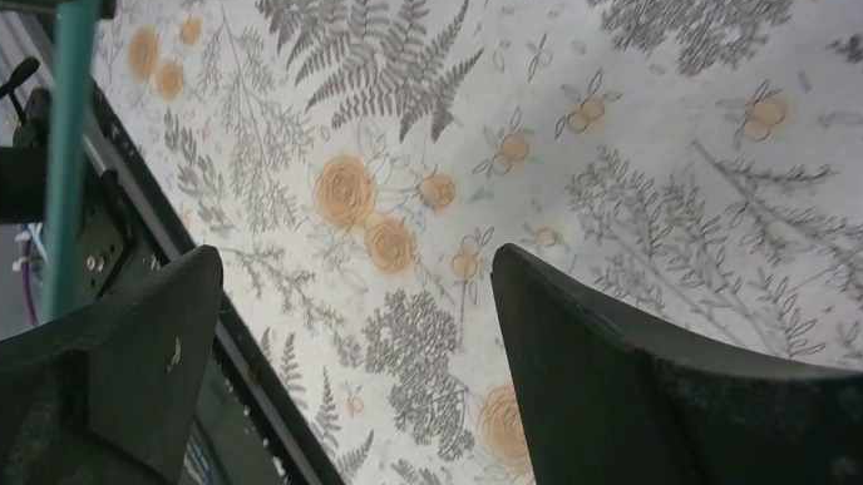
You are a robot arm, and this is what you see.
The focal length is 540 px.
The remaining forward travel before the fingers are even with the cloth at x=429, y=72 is 139mm.
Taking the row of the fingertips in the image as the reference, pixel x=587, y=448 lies below it.
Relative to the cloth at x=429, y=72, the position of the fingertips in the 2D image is lower.
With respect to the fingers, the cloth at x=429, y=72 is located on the right.
